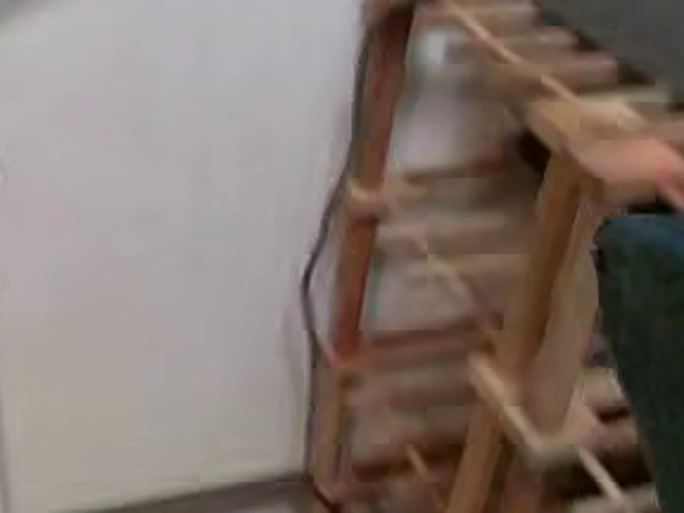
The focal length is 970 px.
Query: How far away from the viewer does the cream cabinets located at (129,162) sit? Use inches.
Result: roughly 27.8 in
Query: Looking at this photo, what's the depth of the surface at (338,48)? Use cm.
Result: roughly 71.5 cm
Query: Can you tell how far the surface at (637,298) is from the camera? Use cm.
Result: roughly 10.0 cm
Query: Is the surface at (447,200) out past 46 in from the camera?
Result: no
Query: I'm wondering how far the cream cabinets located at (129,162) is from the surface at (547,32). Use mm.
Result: roughly 308 mm
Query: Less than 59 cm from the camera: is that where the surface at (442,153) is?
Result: no
